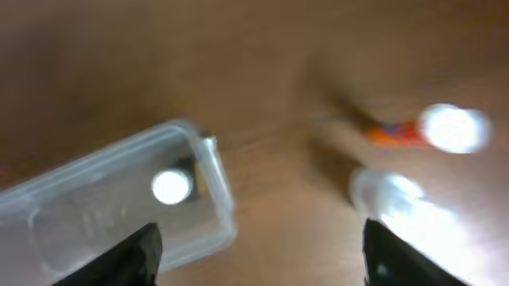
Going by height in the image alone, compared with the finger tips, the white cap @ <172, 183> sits higher.
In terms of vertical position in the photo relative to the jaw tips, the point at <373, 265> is further down.
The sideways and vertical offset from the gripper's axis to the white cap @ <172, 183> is 7.8 cm to the left and 6.9 cm down.
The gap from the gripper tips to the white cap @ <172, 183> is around 17.3 cm.
